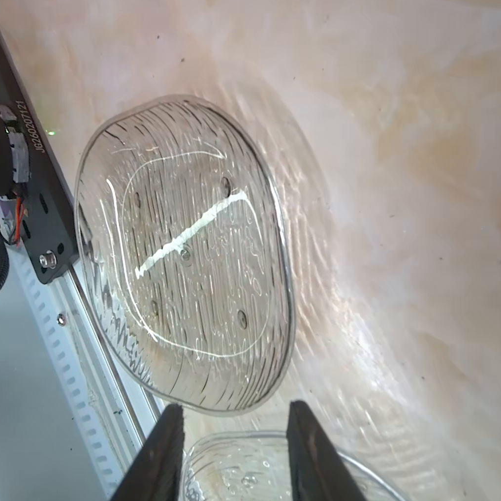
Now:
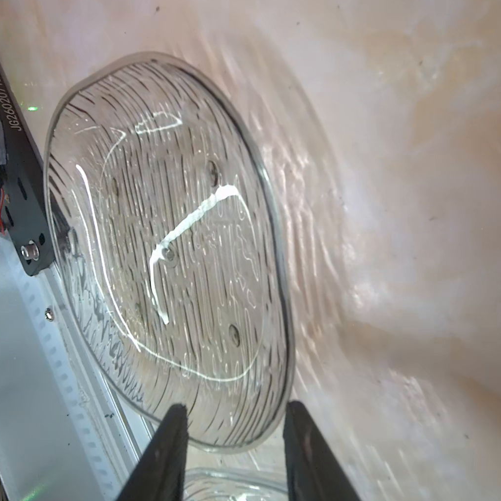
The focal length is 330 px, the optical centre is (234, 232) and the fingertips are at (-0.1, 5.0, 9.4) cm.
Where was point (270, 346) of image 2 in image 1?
[272, 324]
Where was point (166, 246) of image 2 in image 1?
[183, 248]
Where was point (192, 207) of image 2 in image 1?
[206, 213]
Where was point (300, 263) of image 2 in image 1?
[297, 255]
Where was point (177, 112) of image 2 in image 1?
[198, 139]
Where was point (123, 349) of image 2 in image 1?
[138, 344]
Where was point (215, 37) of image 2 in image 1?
[230, 84]
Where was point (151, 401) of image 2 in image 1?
[165, 386]
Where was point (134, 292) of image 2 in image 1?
[150, 291]
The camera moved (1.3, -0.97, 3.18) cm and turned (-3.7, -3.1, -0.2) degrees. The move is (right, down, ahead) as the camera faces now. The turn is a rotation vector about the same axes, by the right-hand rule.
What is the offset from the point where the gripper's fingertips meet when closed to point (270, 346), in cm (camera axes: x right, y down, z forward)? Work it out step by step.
In image 1: (272, 324)
Lens distortion: small
Without the rotation = (272, 324) rotated by (3.7, 3.1, 0.2) degrees = (289, 302)
Shift in y = 302 - 346 = -44 px
Pixels from centre = 302 - 232 = 70 px
Depth = (focal length * move down - pixels from centre * move ahead) / shift = (330 * (-0.97) - 70 * 3.18) / (-44) = (-320.1 - 222.6) / (-44) = -542.7 / (-44) = 12.3 cm
Right of the camera ≈ 1.3 cm
Down from the camera ≈ 4.0 cm
Offset = (right, down, depth) - fingertips = (1.3, 4.0, 12.3) - (-0.1, 5.0, 9.4) = (1.4, -1.0, 2.9) cm
Would closing now pinch that exact spot? no
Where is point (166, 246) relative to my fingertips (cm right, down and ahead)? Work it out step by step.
In image 1: (183, 248)
Lens distortion: small
Without the rotation = (183, 248) rotated by (3.7, 3.1, 0.2) degrees = (201, 226)
Shift in x = 201 - 166 = 35 px
Pixels from centre = 201 - 234 = -33 px
Depth = (focal length * move right - pixels from centre * move ahead) / shift = (330 * 1.3 - (-33) * 3.18) / 35 = (429 - (-104.94)) / 35 = 533.94 / 35 = 15.3 cm
Right of the camera = (x - centre x) * depth / focal length = (166 - 234) * 15.3 / 330 = -3.2 cm
Down from the camera = (y - centre y) * depth / focal length = (246 - 232) * 15.3 / 330 = 0.6 cm
Offset = (right, down, depth) - fingertips = (-3.2, 0.6, 15.3) - (-0.1, 5.0, 9.4) = (-3.1, -4.4, 5.9) cm
Would closing now pinch that exact spot? no
